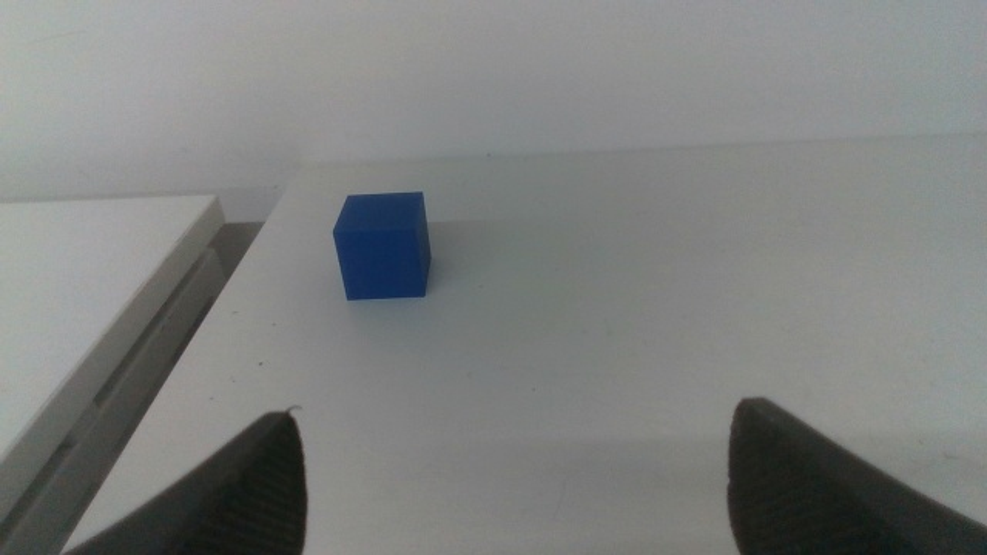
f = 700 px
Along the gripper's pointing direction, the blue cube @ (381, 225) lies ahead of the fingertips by 11.5 in.
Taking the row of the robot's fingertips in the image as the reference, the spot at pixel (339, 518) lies below it.
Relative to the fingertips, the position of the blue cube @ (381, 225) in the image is higher.
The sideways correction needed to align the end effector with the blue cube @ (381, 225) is 2.7 in left.
